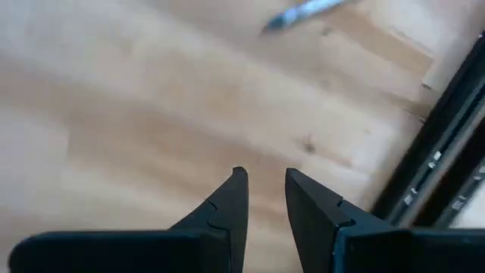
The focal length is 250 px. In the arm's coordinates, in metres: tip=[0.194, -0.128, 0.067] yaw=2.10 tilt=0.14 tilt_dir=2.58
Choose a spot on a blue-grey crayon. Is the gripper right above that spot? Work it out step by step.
Blue-grey crayon: pixel (304, 12)
Where the gripper would land: (248, 129)
Gap right in the picture: about 0.038 m
Gap up in the picture: about 0.082 m
Picture right, in the arm's axes = (cos(yaw), sin(yaw)) = (cos(2.10), sin(2.10)) = (-0.505, 0.863)
Picture up, in the arm's axes = (-sin(yaw), cos(yaw)) = (-0.863, -0.505)
Move = gap right * picture right + gap up * picture up = 0.038 * (-0.505, 0.863) + 0.082 * (-0.863, -0.505) = (-0.090, -0.009) m
New position = tip + move = (0.194, -0.128) + (-0.090, -0.009) = (0.104, -0.137) m
Length of the move = sqrt((-0.090)^2 + (-0.009)^2) = 0.090 m
Lined up (within 0.02 m)? 0.090 >= 0.02, so no
